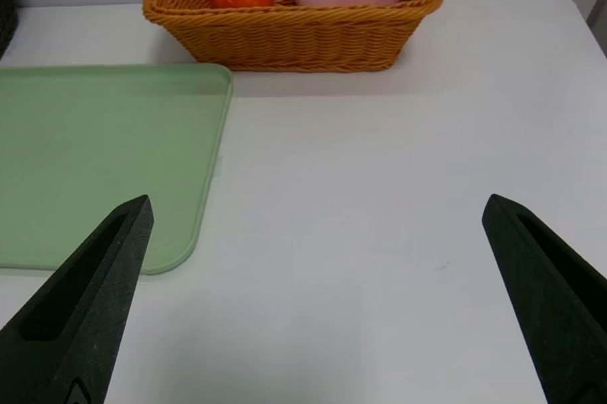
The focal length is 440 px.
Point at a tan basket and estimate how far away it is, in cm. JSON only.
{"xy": [285, 37], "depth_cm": 43.3}
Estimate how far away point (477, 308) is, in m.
0.31
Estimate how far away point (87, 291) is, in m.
0.08
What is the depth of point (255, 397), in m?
0.29
